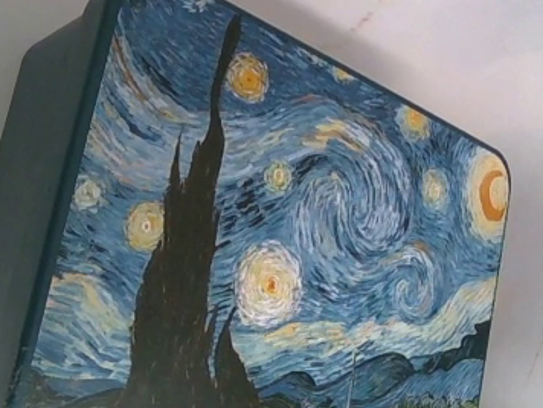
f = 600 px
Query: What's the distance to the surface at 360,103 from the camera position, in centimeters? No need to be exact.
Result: Roughly 18 cm from the viewpoint.
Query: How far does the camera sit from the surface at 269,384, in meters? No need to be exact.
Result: About 0.16 m from the camera.
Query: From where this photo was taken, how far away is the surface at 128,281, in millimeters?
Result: That's 136 mm.
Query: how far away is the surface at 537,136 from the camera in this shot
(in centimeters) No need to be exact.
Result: About 40 cm.
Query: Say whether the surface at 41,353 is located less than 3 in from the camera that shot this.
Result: no
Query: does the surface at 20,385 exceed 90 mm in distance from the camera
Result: yes
